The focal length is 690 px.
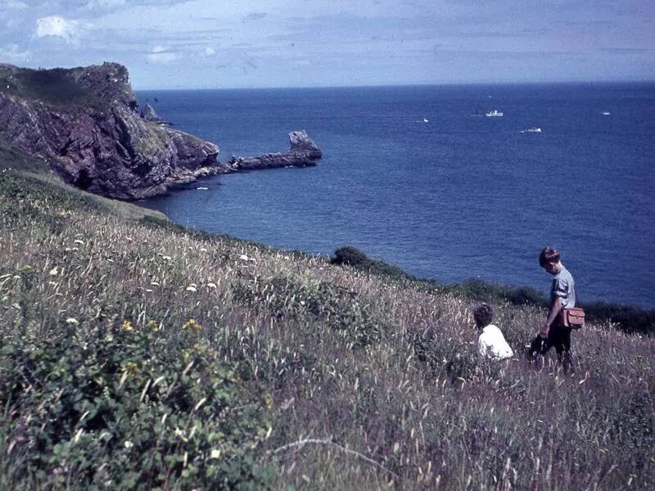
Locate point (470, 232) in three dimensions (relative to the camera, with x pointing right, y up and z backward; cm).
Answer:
(1178, 105, -5703)

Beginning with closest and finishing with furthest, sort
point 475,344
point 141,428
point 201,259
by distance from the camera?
point 141,428
point 475,344
point 201,259

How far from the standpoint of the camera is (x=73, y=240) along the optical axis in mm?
8289

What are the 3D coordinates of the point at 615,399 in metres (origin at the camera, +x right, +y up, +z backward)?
(2.65, -1.42, -6.36)

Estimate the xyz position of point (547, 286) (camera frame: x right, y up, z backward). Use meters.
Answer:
(13.67, -2.57, -43.03)

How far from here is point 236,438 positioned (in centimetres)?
329

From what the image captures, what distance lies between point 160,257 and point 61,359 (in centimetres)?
468

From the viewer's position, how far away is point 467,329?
916 cm

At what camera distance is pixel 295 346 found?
18.1 ft

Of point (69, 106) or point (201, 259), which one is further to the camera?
point (69, 106)

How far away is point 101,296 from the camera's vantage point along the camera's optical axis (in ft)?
18.3

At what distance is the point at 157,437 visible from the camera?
3133mm

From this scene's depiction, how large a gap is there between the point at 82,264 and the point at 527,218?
2309 inches

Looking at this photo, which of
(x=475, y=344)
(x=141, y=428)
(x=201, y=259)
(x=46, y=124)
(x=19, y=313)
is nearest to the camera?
(x=141, y=428)

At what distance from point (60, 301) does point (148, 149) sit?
69126mm

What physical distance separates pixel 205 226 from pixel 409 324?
51839 millimetres

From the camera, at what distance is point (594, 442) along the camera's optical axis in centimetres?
471

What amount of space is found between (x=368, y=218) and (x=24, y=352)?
5869 centimetres

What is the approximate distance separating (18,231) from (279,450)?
6.35 meters

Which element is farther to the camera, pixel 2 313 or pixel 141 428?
pixel 2 313

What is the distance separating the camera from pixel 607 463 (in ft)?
14.5

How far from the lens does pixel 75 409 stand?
3.31m
